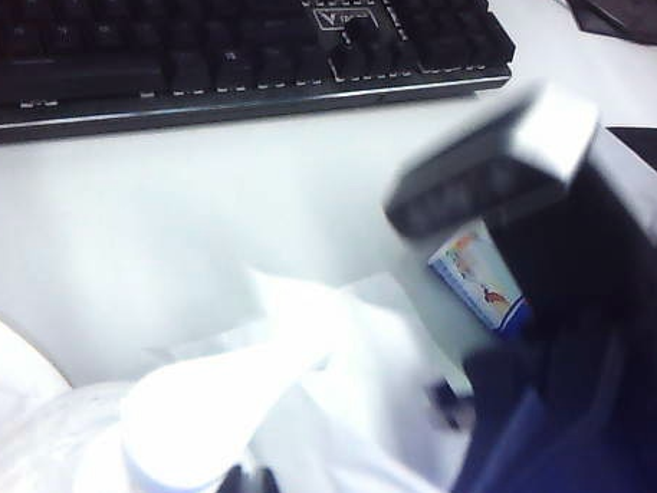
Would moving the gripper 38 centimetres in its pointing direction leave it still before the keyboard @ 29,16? No
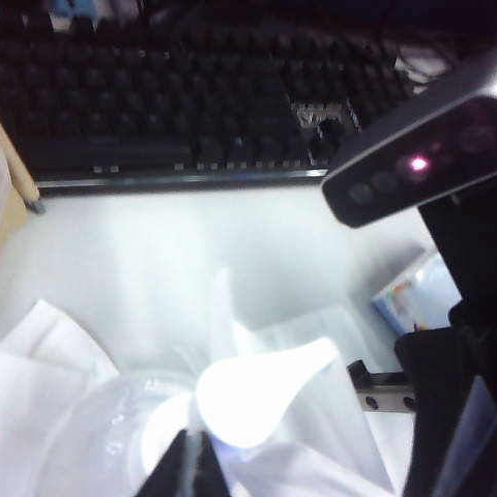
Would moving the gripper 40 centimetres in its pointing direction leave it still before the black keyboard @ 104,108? No
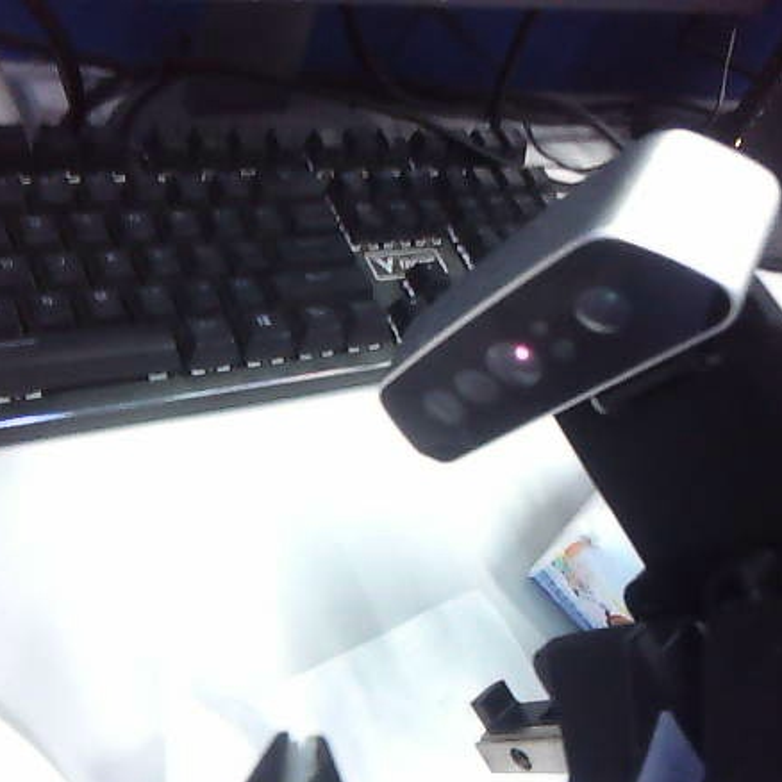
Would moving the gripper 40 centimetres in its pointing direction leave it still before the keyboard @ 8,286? No
